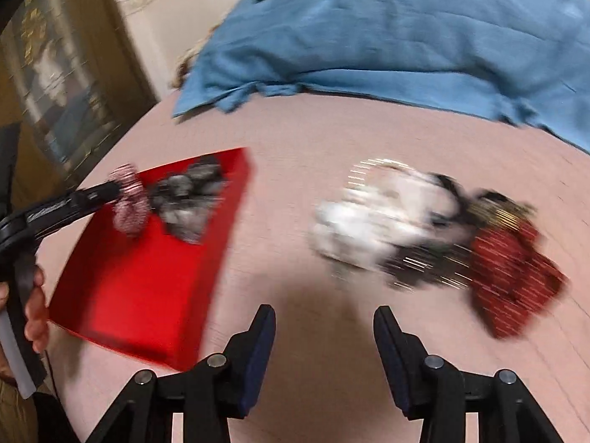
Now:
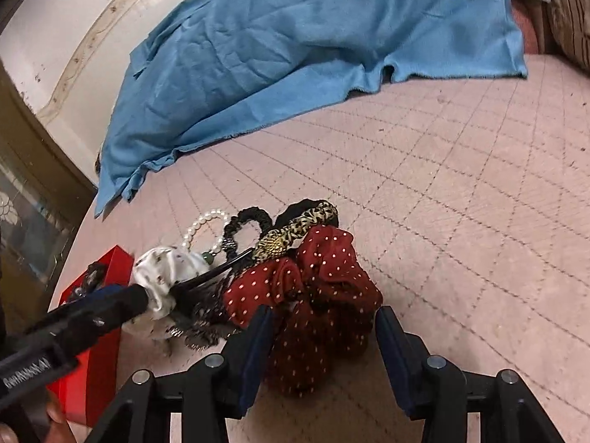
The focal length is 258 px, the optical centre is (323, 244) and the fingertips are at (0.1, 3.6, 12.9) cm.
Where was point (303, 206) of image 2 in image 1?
[495, 197]
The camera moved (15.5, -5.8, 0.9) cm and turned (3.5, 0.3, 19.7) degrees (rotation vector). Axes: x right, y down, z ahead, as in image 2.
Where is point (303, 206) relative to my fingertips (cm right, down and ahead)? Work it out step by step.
Same point in image 1: (495, 197)
Lens distortion: too large to triangulate
Depth by eye: about 20.2 cm
Right of the camera = (x - centre x) * depth / focal length = (303 - 323) * 20.2 / 258 = -1.6 cm
Down from the camera = (y - centre y) * depth / focal length = (206 - 244) * 20.2 / 258 = -3.0 cm
Offset = (right, down, depth) - fingertips = (-1.6, -3.0, 20.2) - (0.1, 3.6, 12.9) = (-1.7, -6.6, 7.3) cm
Between the fingers? no
